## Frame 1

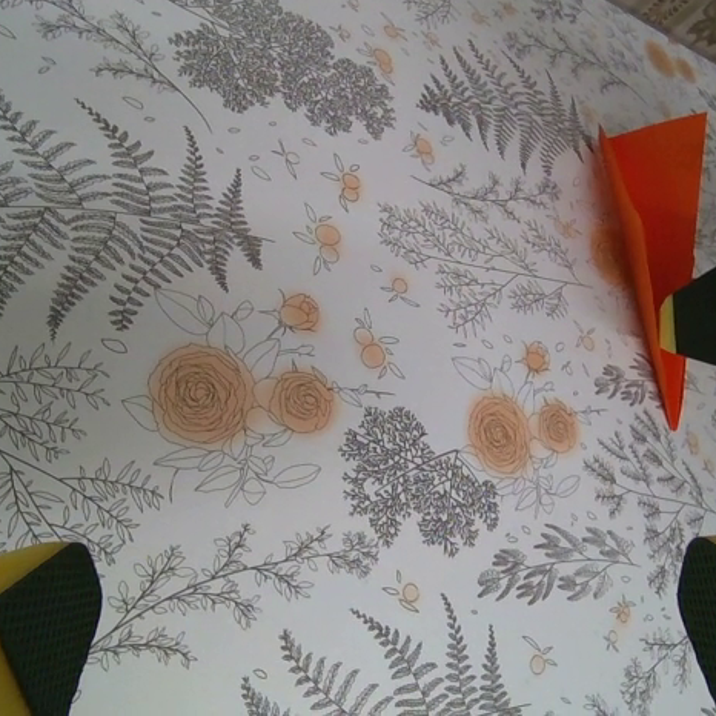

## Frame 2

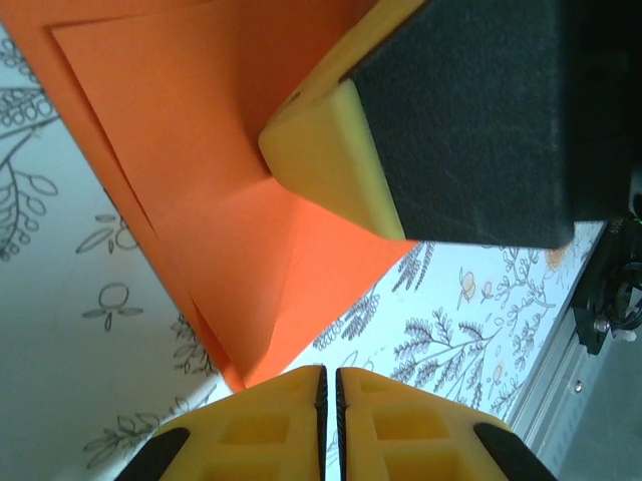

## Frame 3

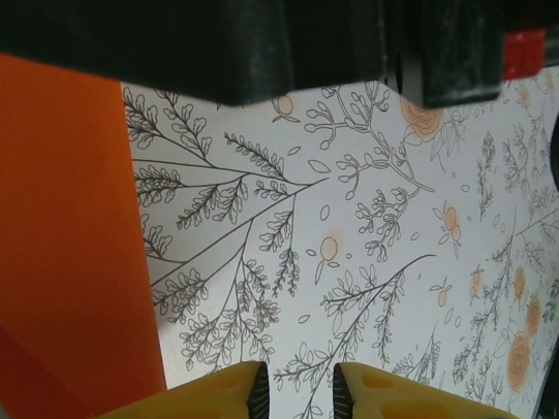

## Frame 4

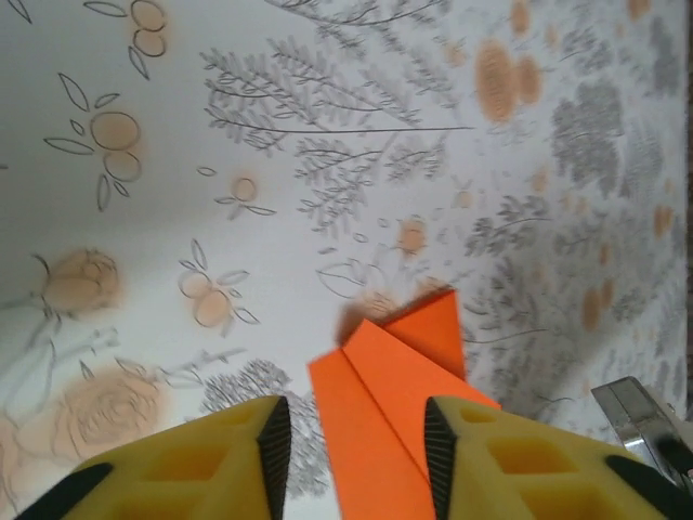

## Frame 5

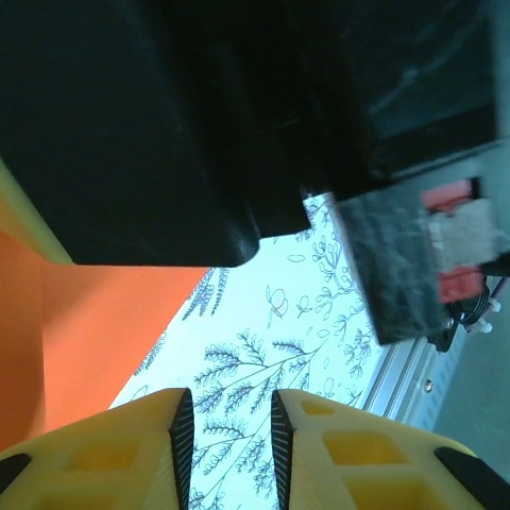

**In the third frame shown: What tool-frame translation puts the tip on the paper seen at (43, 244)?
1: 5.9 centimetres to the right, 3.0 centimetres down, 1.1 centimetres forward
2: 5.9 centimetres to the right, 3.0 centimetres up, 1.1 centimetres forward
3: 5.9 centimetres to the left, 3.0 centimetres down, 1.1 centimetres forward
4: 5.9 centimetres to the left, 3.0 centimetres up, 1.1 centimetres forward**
4

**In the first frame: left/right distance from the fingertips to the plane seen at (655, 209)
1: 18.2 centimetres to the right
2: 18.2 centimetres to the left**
1

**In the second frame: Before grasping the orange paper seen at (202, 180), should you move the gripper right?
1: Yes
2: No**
2

